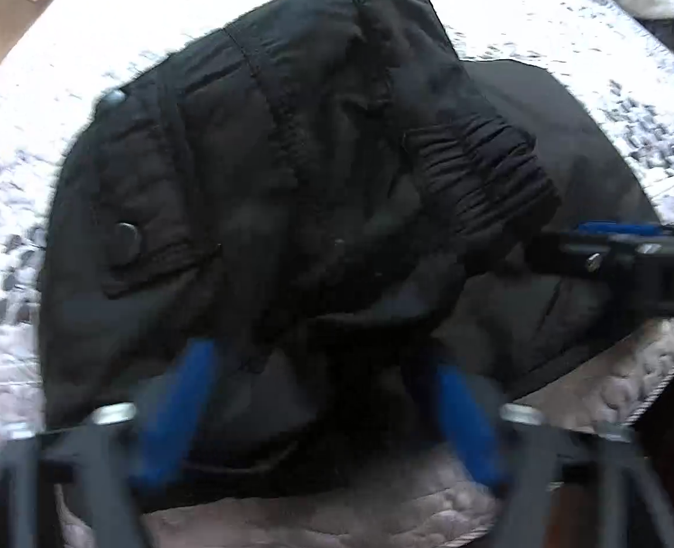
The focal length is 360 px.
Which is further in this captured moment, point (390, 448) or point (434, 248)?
point (390, 448)

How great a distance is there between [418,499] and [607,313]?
13.9 centimetres

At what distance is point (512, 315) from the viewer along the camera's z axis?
0.16 meters

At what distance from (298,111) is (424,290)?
8.5cm

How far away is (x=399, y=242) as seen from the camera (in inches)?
4.81

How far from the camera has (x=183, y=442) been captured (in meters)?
0.08

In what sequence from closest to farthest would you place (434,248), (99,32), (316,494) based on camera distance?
(434,248) < (316,494) < (99,32)

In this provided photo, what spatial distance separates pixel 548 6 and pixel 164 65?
2.490 feet

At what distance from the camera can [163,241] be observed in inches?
4.88

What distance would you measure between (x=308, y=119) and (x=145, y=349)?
0.357 feet

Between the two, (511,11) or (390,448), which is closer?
(390,448)

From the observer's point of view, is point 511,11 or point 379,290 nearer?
point 379,290

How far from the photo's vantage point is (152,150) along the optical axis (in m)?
0.13

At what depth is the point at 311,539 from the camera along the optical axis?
141 millimetres

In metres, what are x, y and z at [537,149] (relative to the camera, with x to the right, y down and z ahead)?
(0.122, -0.073, 0.184)

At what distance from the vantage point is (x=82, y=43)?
42.4 cm

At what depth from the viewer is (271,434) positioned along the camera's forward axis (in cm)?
11.7

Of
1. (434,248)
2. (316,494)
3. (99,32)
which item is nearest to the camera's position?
(434,248)

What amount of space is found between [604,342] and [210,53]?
0.842 feet

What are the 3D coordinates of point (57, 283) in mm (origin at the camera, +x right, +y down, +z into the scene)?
(-124, 6, 125)

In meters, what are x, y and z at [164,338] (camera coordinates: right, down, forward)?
(-0.063, 0.024, 0.120)

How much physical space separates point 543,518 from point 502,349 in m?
0.12

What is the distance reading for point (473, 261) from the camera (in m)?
0.12
